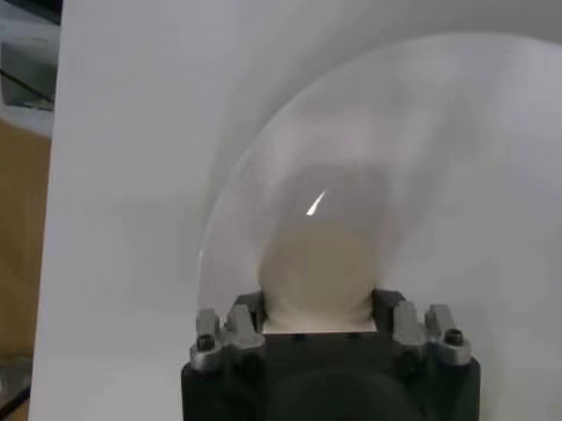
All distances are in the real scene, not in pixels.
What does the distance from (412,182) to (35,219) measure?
3.685 feet

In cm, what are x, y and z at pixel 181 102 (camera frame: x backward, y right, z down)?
(-25.6, -6.4, -7.1)

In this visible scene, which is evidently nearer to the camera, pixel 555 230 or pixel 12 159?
pixel 555 230

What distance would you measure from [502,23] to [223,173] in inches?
7.95

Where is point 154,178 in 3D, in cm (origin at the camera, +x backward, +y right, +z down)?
(-25.9, -8.3, -2.1)

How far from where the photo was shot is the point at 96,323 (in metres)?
0.264

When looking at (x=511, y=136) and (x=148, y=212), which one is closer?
(x=511, y=136)

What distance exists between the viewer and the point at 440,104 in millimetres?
222

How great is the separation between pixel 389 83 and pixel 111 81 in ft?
0.592

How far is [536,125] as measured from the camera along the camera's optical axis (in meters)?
0.217

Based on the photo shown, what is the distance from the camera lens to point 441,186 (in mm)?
232

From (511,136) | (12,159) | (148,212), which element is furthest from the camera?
(12,159)

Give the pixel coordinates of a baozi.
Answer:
(319, 272)

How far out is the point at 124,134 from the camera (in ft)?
0.855

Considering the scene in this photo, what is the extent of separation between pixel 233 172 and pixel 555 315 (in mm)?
220

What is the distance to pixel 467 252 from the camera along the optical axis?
232mm

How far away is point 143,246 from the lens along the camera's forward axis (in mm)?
260

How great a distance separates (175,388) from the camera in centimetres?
25.9
